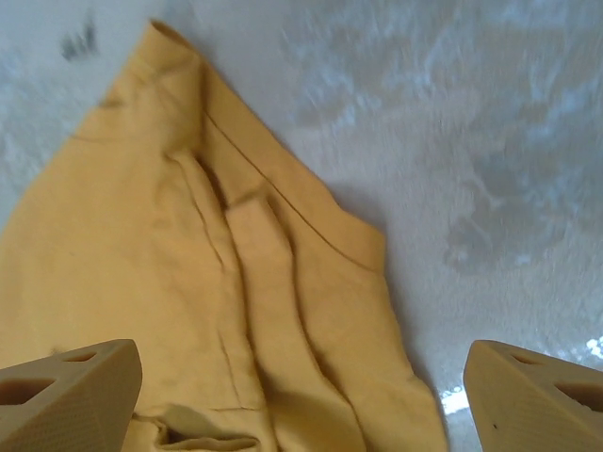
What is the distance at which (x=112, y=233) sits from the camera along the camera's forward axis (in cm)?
20.1

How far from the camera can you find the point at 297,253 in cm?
16.2

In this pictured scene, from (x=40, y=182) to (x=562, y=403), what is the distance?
236 mm

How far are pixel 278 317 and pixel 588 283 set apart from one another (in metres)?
0.114

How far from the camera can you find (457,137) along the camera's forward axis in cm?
13.0

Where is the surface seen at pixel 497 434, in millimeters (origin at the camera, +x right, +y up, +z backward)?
(43, -46, -81)

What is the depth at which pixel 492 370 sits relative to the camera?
8.2 centimetres

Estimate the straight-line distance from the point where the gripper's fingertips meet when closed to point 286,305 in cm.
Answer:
6.7

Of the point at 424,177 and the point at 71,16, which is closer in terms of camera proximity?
the point at 424,177

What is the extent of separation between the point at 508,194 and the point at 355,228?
55mm

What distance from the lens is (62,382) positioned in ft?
0.230

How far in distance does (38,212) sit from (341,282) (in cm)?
17.7

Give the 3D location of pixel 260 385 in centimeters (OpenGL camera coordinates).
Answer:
(-1.7, -7.2, -16.5)

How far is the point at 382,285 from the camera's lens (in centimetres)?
14.7

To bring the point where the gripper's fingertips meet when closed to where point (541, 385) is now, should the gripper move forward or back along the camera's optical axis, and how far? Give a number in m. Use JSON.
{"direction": "back", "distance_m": 0.026}

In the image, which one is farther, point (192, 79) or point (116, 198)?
point (116, 198)

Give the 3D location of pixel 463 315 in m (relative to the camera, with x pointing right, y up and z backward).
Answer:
(0.062, -0.035, -0.139)

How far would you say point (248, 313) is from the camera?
0.552ft

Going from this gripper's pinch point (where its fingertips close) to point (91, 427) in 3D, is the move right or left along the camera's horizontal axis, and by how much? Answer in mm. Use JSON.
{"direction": "left", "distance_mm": 43}

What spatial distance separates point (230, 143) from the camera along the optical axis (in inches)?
6.52

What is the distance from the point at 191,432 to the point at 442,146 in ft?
0.573

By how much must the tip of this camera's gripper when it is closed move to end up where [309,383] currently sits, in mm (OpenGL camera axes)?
(4, -35, -66)

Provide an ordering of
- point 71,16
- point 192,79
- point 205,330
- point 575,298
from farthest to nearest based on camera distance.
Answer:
point 71,16, point 205,330, point 192,79, point 575,298

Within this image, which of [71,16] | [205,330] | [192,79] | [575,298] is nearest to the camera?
[575,298]

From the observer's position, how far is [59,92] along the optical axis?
211 mm

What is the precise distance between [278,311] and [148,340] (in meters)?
0.084

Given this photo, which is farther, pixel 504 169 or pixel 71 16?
pixel 71 16
